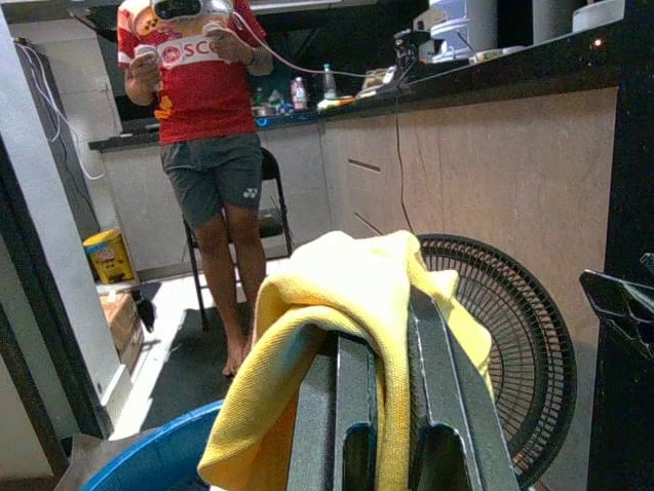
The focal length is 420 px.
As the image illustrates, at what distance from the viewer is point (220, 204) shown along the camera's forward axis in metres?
1.449

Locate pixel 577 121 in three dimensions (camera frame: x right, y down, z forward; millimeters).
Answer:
(330, -163, 551)

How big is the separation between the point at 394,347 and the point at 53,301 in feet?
3.829

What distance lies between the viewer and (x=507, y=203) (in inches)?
29.15

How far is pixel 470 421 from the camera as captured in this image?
0.068 meters

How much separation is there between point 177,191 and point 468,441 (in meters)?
1.456

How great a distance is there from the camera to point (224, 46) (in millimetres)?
1239

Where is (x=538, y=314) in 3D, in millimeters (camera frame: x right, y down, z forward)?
(267, 87, 528)

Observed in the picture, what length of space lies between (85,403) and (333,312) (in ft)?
4.088

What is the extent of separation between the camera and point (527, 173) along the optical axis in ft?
2.196

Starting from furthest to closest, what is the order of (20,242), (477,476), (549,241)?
(20,242) → (549,241) → (477,476)

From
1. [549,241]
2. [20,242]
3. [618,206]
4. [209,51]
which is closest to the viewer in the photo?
[618,206]

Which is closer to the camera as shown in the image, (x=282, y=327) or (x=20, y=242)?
(x=282, y=327)

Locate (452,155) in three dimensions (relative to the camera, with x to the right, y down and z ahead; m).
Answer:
(0.279, -0.199, 0.933)

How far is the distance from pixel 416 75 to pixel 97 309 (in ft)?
3.638

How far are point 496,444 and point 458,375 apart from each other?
1.2 cm

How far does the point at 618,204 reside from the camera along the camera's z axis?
47.1cm

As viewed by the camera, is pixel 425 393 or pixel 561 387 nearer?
pixel 425 393

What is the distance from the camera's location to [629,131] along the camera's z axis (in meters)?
0.443

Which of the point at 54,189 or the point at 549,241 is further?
the point at 54,189

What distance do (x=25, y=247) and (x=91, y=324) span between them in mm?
301

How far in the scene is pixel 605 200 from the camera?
1.722 ft

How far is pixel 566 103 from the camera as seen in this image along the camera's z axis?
56.5cm
